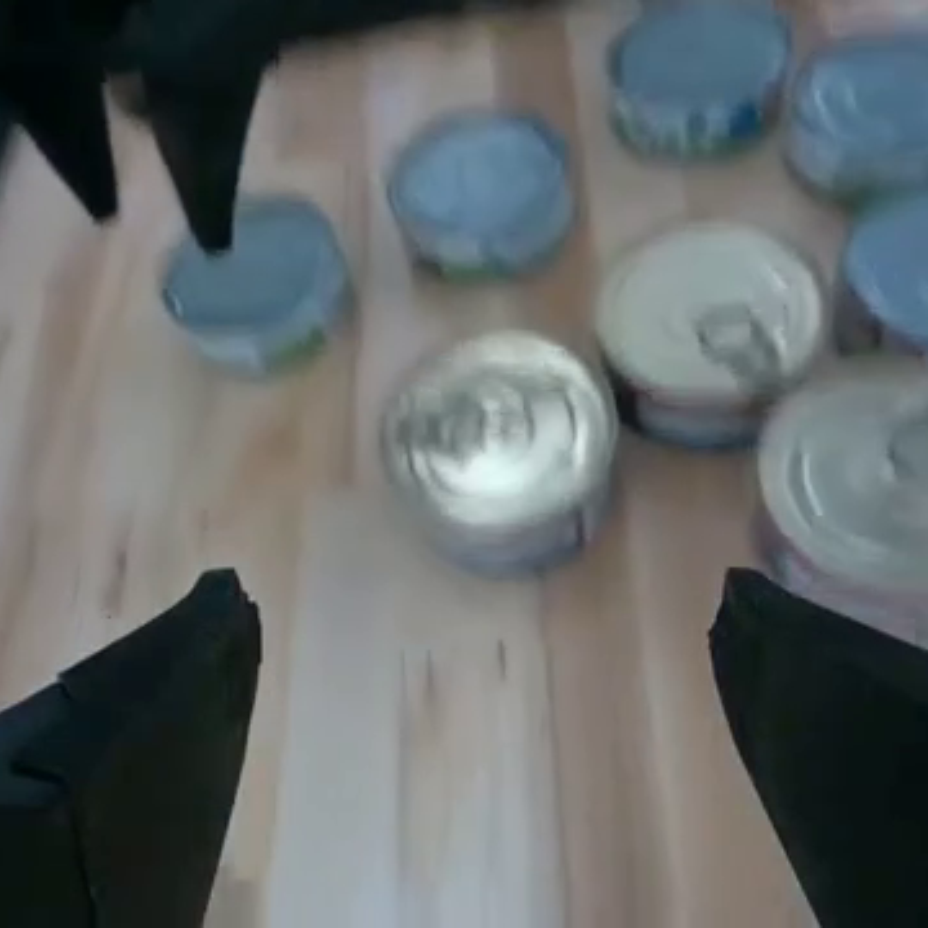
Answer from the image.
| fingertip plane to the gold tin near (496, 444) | 18.9 cm |
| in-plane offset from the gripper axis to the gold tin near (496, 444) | Right: 2.1 cm / down: 3.8 cm |
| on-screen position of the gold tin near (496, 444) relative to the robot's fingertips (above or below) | Above |
